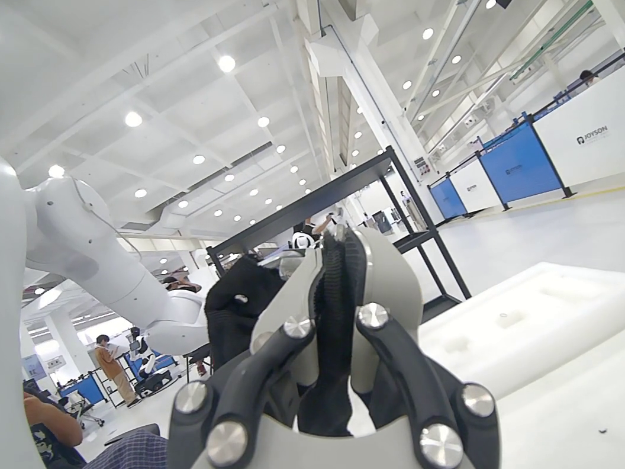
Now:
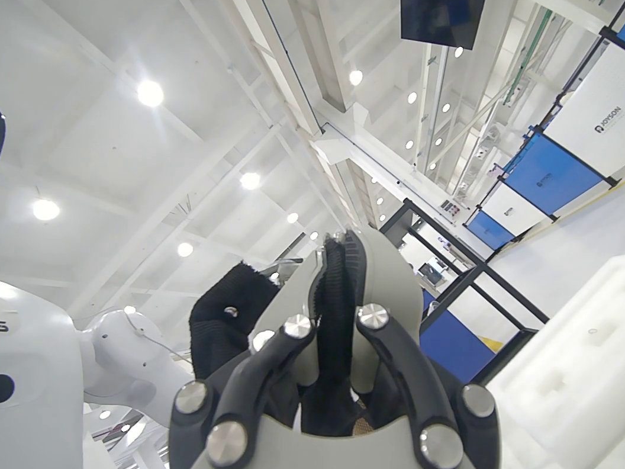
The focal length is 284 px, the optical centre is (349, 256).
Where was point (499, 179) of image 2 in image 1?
[476, 154]
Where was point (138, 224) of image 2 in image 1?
[81, 73]
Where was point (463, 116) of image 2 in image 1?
[469, 76]
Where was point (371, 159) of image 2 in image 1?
[364, 87]
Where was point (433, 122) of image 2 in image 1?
[439, 71]
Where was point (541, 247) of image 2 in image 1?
[485, 229]
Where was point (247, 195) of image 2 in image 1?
[218, 77]
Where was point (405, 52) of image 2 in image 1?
out of view
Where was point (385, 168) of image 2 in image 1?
[375, 102]
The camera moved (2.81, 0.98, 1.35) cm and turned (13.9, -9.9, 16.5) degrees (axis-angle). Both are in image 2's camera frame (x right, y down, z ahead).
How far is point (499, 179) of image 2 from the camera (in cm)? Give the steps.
Match in image 1: (476, 154)
Lens distortion: small
Without the rotation = (476, 154) rotated by (-13.9, 9.9, -16.5) degrees = (501, 182)
Disparity in y = 182 - 179 = 3 px, too small to triangulate
Depth ≈ 415.5 cm
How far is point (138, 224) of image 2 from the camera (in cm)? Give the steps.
Match in image 1: (81, 73)
Lens distortion: too large to triangulate
Depth ≈ 273.3 cm
